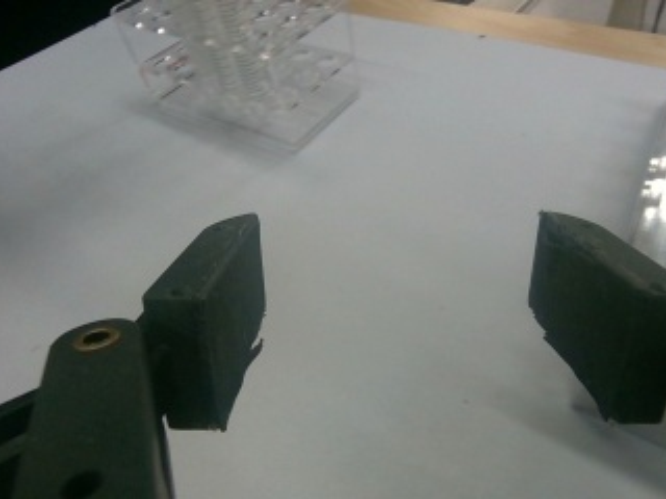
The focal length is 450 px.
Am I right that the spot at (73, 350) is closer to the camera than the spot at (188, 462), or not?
Yes
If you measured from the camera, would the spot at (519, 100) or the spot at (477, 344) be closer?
The spot at (477, 344)
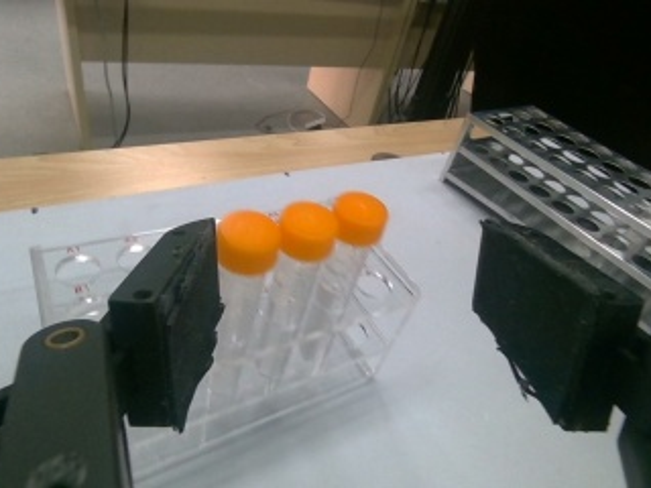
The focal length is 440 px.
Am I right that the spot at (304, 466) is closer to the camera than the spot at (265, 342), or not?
No
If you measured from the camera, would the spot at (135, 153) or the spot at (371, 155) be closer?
The spot at (135, 153)
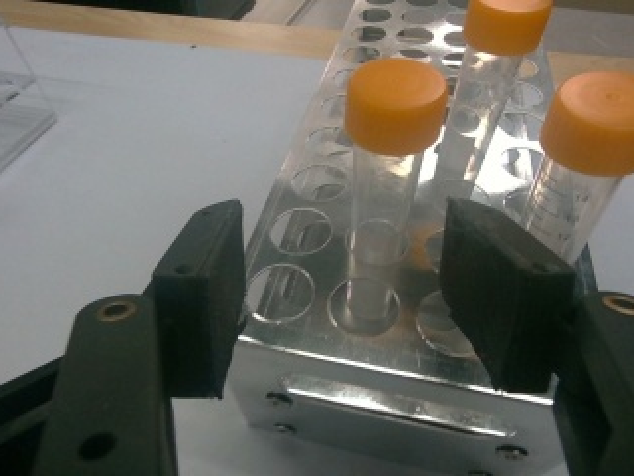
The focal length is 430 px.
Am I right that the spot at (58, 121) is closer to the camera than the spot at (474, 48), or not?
No
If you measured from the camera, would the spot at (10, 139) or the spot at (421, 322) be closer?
The spot at (421, 322)
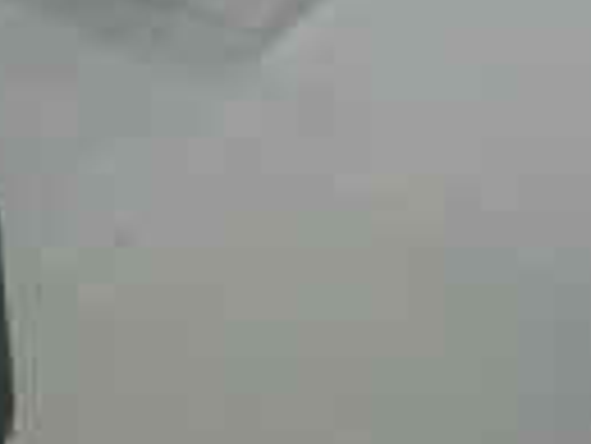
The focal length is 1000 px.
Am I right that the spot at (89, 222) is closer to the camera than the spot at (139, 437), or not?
No
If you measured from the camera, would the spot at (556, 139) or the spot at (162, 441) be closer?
The spot at (162, 441)
